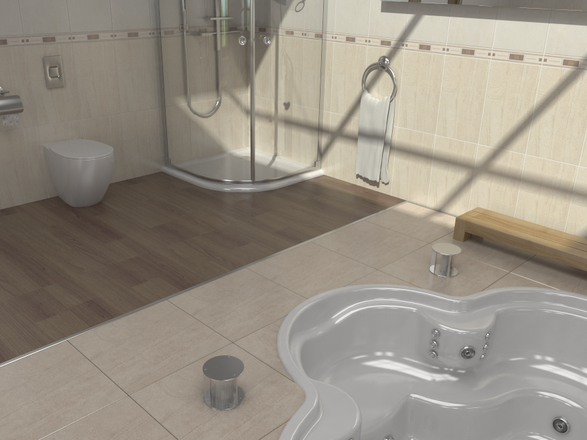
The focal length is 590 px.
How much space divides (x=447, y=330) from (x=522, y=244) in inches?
33.0

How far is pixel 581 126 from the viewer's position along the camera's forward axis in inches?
127

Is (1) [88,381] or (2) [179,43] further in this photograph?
(2) [179,43]

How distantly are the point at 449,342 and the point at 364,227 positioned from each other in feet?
3.66

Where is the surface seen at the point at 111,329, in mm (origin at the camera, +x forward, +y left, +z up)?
(2568, 795, -478)

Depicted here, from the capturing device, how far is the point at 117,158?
4345 millimetres

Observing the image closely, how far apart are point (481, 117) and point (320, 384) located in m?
2.08

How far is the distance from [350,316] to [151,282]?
1.01 meters

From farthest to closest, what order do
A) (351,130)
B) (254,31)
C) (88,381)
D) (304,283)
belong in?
(351,130), (254,31), (304,283), (88,381)

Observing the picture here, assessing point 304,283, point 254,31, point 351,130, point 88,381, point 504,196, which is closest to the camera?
point 88,381

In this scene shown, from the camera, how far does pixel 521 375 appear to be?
2.97m

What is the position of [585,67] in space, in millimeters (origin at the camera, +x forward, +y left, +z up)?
(3129, -1527, 797)

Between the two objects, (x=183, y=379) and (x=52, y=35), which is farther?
(x=52, y=35)

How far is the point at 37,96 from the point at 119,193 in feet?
2.71

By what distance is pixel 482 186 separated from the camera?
3721mm

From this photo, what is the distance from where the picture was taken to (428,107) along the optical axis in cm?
385

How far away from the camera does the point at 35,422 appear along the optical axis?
6.64ft

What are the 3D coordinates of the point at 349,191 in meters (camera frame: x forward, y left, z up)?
(4.31, -0.41, 0.20)

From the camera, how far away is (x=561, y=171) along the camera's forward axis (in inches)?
132

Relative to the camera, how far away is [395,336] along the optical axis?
2.97 metres

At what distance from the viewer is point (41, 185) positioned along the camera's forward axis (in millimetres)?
3990

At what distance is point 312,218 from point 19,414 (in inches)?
85.7

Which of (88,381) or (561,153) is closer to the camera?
(88,381)
